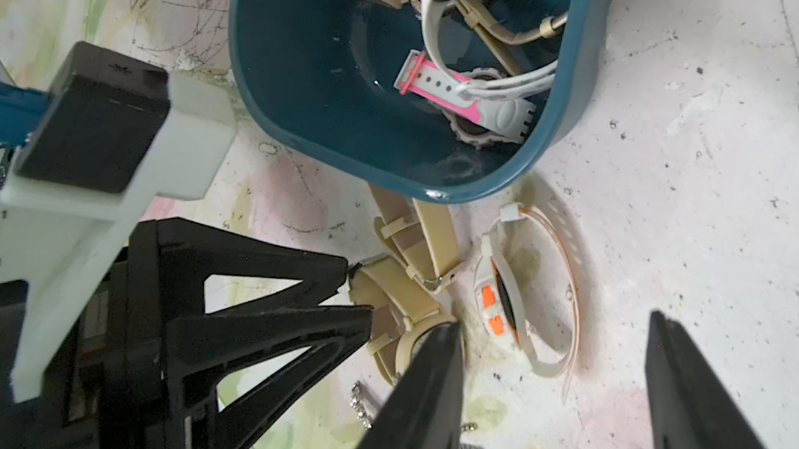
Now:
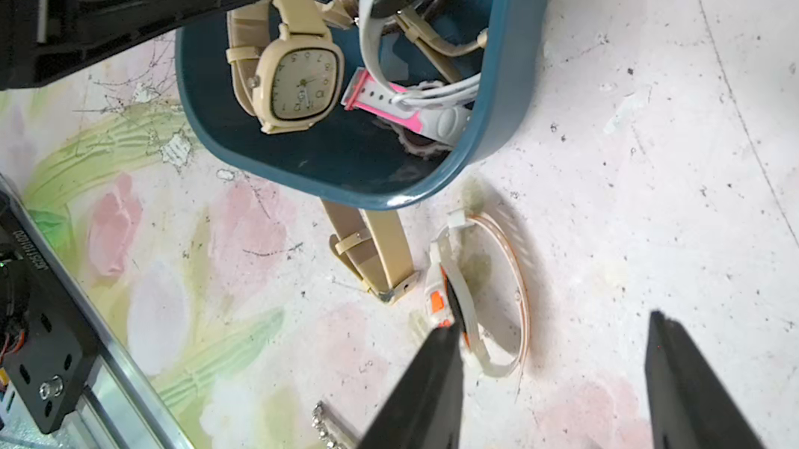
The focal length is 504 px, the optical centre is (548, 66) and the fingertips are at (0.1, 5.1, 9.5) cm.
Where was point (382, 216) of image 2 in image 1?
[432, 205]
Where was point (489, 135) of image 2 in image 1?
[556, 134]
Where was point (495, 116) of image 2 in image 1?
[564, 117]
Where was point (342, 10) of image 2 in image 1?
out of view
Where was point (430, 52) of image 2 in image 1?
[489, 39]
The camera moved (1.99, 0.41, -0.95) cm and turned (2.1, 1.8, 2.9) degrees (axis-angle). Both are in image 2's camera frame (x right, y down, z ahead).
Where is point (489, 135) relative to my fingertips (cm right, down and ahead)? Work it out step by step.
Same point in image 1: (556, 134)
Lens distortion: small
Corrected for the turn = (556, 134) rotated by (-2.1, -1.8, -2.9) degrees = (544, 153)
Parallax in x = 544 - 489 = 55 px
Pixels from centre = 544 - 548 = -4 px
Depth = (focal length × move right - pixels from centre × move ahead) / parallax = (504 × 1.99 - (-4) × (-0.95)) / 55 = (1002.96 - 3.8) / 55 = 999.16 / 55 = 18.2 cm
Right of the camera ≈ -2.1 cm
Down from the camera ≈ 2.3 cm
From the fingertips = (right, down, depth) - fingertips = (-2.1, 2.3, 18.2) - (0.1, 5.1, 9.5) = (-2.2, -2.8, 8.7) cm
Between the fingers? no
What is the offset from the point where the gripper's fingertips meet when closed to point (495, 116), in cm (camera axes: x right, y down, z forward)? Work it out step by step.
Same point in image 1: (564, 117)
Lens distortion: small
Corrected for the turn = (564, 117) rotated by (-2.1, -1.8, -2.9) degrees = (551, 135)
Parallax in x = 551 - 495 = 56 px
Pixels from centre = 551 - 548 = 3 px
Depth = (focal length × move right - pixels from centre × move ahead) / parallax = (504 × 1.99 - 3 × (-0.95)) / 56 = (1002.96 - (-2.85)) / 56 = 1005.81 / 56 = 18.0 cm
Right of the camera = (x - centre x) × depth / focal length = (495 - 548) × 18.0 / 504 = -1.9 cm
Down from the camera = (y - centre y) × depth / focal length = (116 - 66) × 18.0 / 504 = 1.8 cm
From the fingertips = (right, down, depth) - fingertips = (-1.9, 1.8, 18.0) - (0.1, 5.1, 9.5) = (-2.0, -3.3, 8.5) cm
Between the fingers? no
